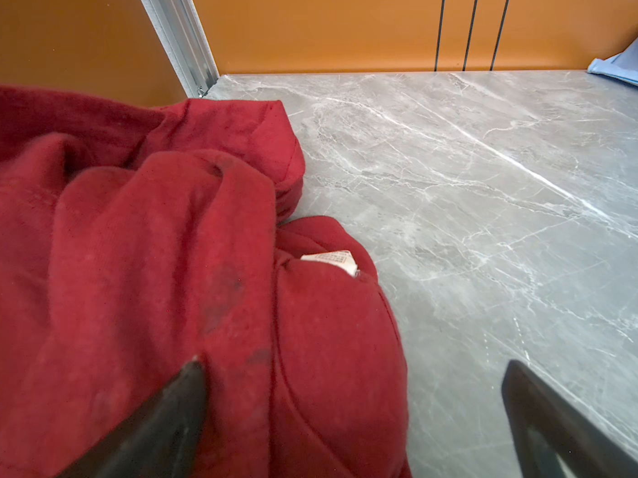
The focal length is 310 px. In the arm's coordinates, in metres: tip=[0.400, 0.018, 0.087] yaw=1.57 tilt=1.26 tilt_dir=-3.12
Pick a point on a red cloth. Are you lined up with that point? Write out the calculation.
Red cloth: pixel (142, 244)
Spot straight below the gripper: (356, 393)
Error right in the image ≈ -0.073 m
Error up in the image ≈ 0.037 m
Image right, in the arm's axes = (cos(yaw), sin(yaw)) = (cos(1.57), sin(1.57)) = (0.001, 1.000)
Image up, in the arm's axes = (-sin(yaw), cos(yaw)) = (-1.000, 0.001)
Move = error right × image right + error up × image up = -0.073 × (0.001, 1.000) + 0.037 × (-1.000, 0.001) = (-0.037, -0.073) m
Goal = tip + move = (0.400, 0.018) + (-0.037, -0.073) = (0.363, -0.055) m
Length of the move = √((-0.037)² + (-0.073)²) = 0.082 m
Lined up (within 0.02 m)? 0.082 ≥ 0.02, so no
